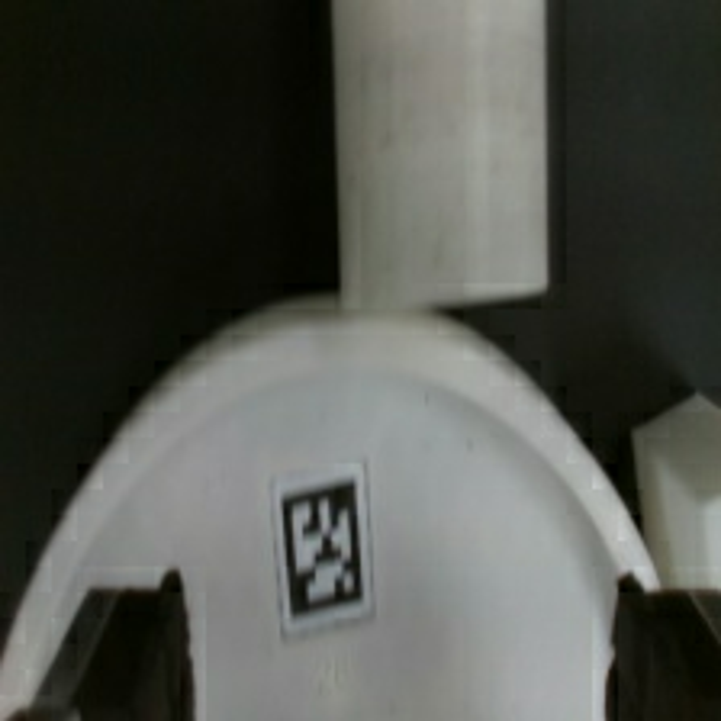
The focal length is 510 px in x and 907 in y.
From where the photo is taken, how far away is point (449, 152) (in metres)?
0.088

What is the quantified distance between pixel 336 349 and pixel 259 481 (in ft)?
0.104

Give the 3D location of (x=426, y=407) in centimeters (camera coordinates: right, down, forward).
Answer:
(1.6, 0.8, 13.4)

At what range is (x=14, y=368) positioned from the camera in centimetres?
13.0

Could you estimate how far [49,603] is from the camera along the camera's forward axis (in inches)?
5.04

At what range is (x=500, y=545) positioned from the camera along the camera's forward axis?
0.143 metres

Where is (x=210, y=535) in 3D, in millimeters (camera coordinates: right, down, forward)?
(-41, 27, 136)

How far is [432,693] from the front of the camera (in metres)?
0.148

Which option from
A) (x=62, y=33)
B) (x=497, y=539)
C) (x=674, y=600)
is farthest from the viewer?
(x=497, y=539)

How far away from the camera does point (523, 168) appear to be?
91mm

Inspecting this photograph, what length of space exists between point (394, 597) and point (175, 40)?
0.099 m

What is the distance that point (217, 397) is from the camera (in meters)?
0.127

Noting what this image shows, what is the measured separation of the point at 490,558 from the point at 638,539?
0.040 metres

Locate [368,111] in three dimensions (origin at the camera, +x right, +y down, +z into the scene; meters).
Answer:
(0.001, -0.025, 0.092)

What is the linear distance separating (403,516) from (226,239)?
0.205ft

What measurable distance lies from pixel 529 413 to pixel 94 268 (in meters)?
0.112

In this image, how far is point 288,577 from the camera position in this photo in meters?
0.139

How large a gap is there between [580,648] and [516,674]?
0.77 inches

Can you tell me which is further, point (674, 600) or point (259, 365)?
point (259, 365)

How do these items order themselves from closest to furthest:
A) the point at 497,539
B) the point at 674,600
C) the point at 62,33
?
the point at 674,600, the point at 62,33, the point at 497,539

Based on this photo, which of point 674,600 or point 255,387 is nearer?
point 674,600

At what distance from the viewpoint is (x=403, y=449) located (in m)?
0.136
